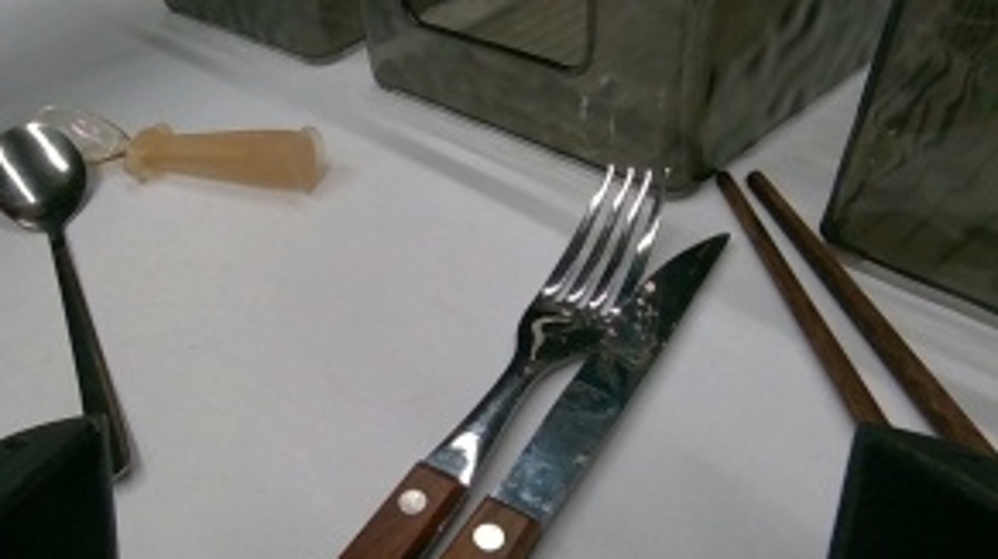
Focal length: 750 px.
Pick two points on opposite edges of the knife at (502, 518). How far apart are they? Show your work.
True size ≈ 1.4 cm
Opposite edges: (480, 501), (538, 545)
Size in pixels = √((538 − 480)² + (545 − 501)²) = 73 px
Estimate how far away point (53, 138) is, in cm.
27.7
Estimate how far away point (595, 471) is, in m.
0.163
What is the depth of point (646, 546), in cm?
14.8
